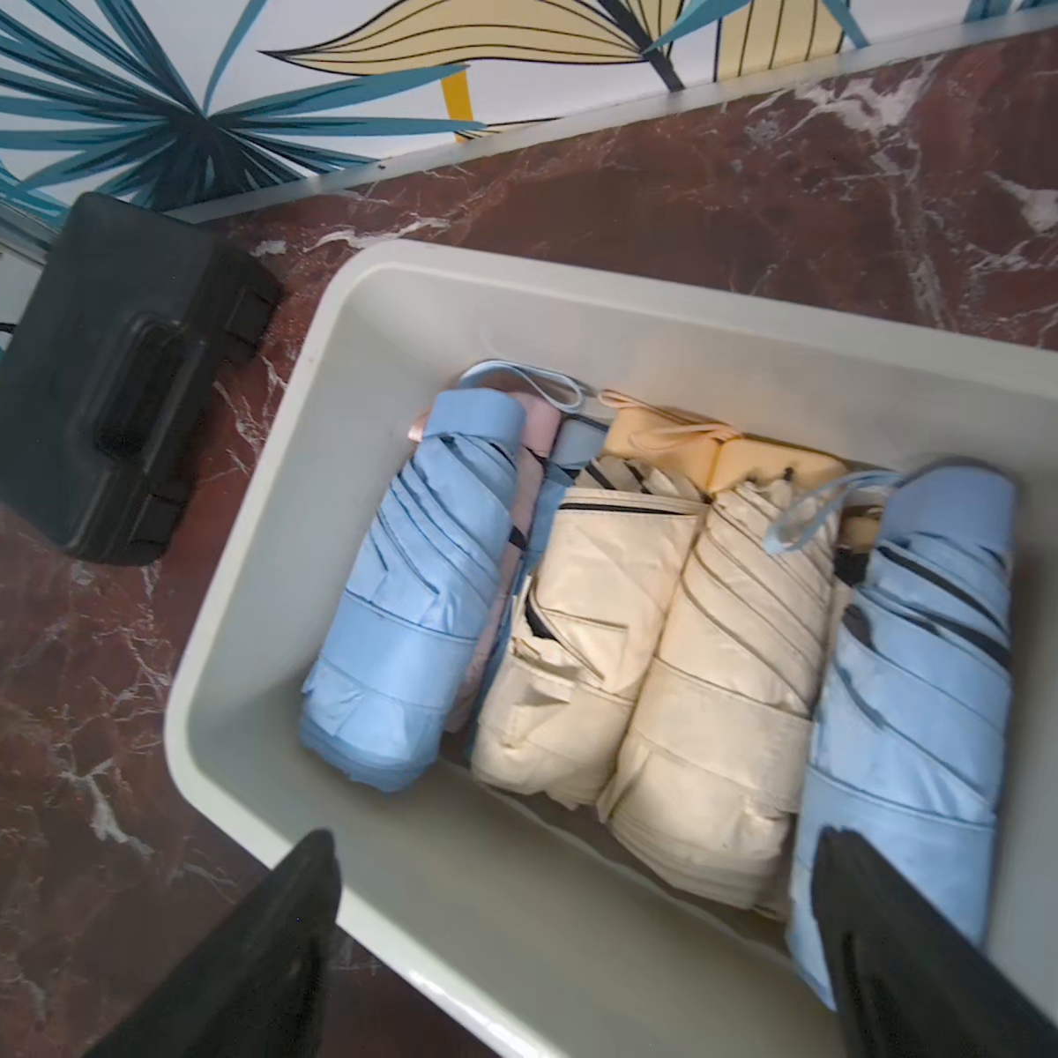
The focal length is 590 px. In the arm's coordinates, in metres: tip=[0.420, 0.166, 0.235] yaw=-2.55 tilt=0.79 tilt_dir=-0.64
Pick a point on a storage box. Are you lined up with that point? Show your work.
Storage box: at (560, 953)
Going straight down, the gripper lands at: (698, 769)
Offset right in the picture ≈ -0.046 m
Offset up in the picture ≈ -0.054 m
Picture right, in the arm's axes = (cos(yaw), sin(yaw)) = (cos(-2.55), sin(-2.55)) = (-0.830, -0.558)
Picture up, in the arm's axes = (-sin(yaw), cos(yaw)) = (0.558, -0.830)
Move = offset right × picture right + offset up × picture up = -0.046 × (-0.830, -0.558) + (-0.054) × (0.558, -0.830) = (0.008, 0.070) m
Goal = tip + move = (0.420, 0.166) + (0.008, 0.070) = (0.428, 0.236) m
Distance to move = √(0.008² + 0.070²) = 0.070 m
Lined up (within 0.02 m)? 0.070 ≥ 0.02, so no
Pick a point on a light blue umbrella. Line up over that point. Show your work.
Light blue umbrella: at (425, 585)
Going straight down, the gripper lands at: (698, 769)
Offset right in the picture ≈ -0.103 m
Offset up in the picture ≈ 0.064 m
Picture right, in the arm's axes = (cos(yaw), sin(yaw)) = (cos(-2.55), sin(-2.55)) = (-0.830, -0.558)
Picture up, in the arm's axes = (-sin(yaw), cos(yaw)) = (0.558, -0.830)
Move = offset right × picture right + offset up × picture up = -0.103 × (-0.830, -0.558) + 0.064 × (0.558, -0.830) = (0.121, 0.004) m
Goal = tip + move = (0.420, 0.166) + (0.121, 0.004) = (0.541, 0.170) m
Distance to move = √(0.121² + 0.004²) = 0.121 m
Lined up before moving (within 0.02 m)? 0.121 ≥ 0.02, so no
